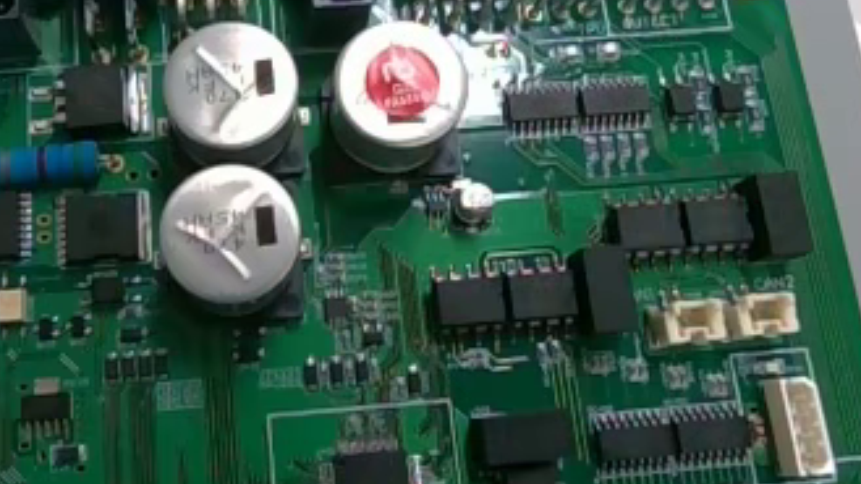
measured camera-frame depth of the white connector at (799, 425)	135 millimetres
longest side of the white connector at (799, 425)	12 millimetres
